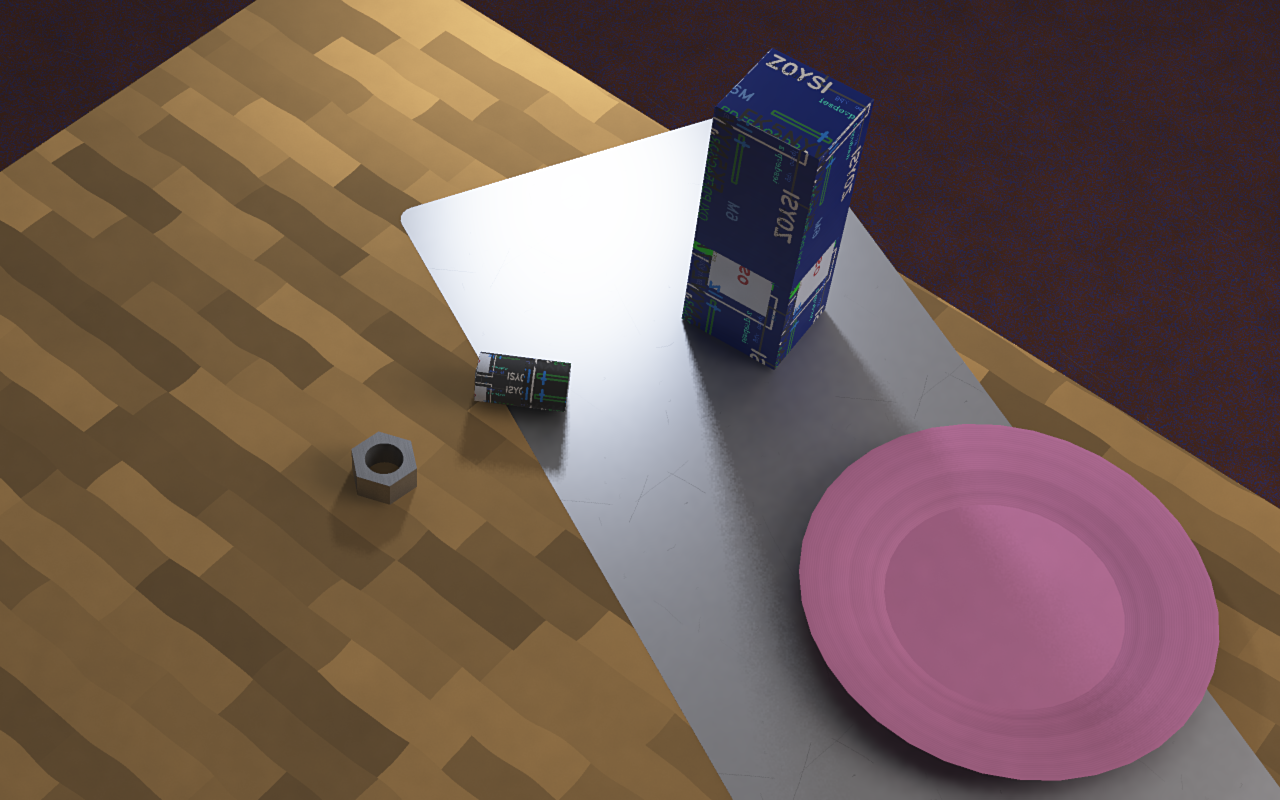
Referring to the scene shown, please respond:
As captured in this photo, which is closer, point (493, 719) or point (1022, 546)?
point (493, 719)

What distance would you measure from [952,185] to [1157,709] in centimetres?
161.1

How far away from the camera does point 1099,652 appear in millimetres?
1339

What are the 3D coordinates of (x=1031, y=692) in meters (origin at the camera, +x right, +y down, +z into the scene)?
(0.241, 0.180, 1.316)

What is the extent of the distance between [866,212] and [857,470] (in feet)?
4.720

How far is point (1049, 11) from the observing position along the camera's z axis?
307.9 centimetres

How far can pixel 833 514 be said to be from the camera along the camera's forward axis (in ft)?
4.505

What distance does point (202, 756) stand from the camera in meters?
1.245

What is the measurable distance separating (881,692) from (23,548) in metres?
0.536

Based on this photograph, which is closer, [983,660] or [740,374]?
[983,660]

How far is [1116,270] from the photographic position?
276.9cm

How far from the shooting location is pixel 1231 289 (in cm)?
276.6

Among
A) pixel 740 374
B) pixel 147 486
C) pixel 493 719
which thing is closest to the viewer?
pixel 493 719

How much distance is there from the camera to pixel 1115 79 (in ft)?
9.841

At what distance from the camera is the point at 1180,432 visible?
102.70 inches

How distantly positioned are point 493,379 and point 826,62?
1.671 meters

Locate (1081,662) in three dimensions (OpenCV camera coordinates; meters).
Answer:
(0.276, 0.164, 1.333)
